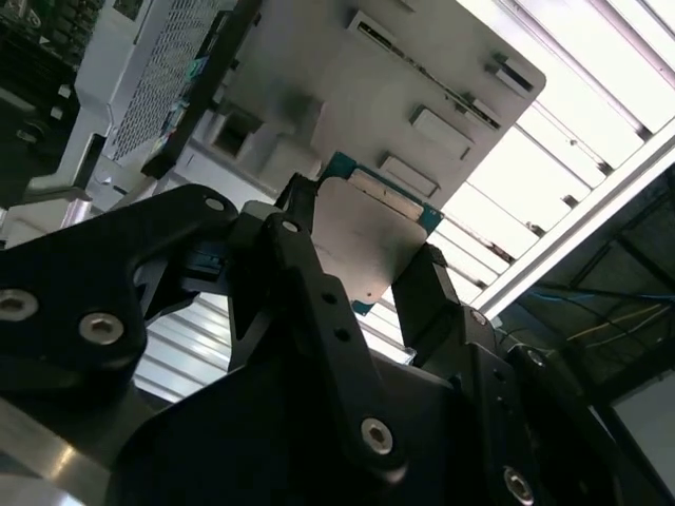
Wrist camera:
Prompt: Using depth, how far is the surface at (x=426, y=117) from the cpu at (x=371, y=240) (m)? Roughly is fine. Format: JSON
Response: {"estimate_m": 0.22}

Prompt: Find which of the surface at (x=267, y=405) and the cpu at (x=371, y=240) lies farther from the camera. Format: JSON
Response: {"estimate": "cpu at (x=371, y=240)"}

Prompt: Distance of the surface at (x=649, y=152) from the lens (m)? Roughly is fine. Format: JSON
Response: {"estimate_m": 0.36}

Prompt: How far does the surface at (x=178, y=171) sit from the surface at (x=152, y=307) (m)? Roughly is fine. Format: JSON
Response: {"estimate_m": 0.32}

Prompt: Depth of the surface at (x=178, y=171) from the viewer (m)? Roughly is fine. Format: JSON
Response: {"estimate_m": 0.39}

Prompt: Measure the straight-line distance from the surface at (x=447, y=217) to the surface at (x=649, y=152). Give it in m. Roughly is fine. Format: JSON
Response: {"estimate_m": 0.18}

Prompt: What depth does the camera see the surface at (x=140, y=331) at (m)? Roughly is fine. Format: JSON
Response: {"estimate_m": 0.07}

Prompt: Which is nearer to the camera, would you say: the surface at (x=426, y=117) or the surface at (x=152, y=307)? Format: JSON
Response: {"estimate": "surface at (x=152, y=307)"}

